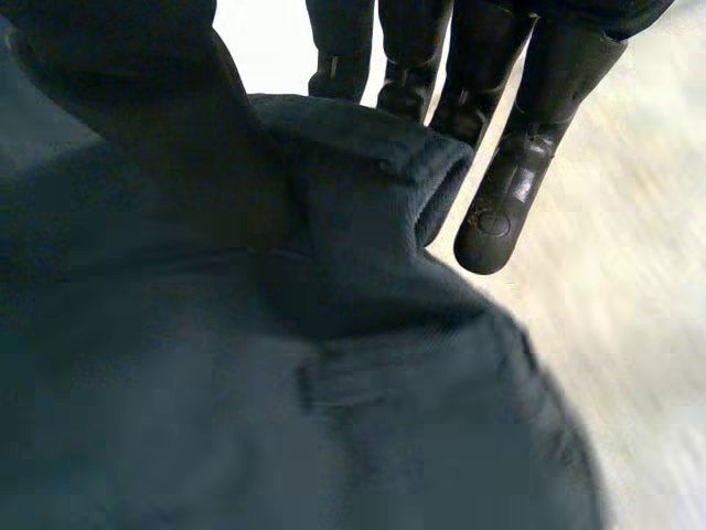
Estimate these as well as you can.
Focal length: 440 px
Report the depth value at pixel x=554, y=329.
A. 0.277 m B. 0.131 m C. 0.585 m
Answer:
C
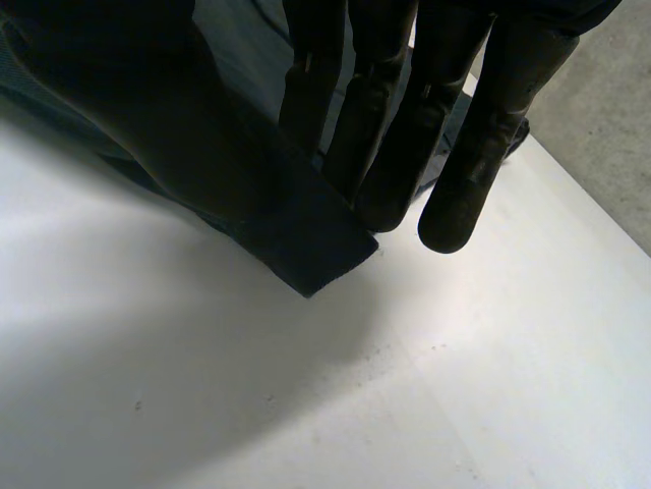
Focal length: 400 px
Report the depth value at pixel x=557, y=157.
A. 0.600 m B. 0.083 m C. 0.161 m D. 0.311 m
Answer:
A
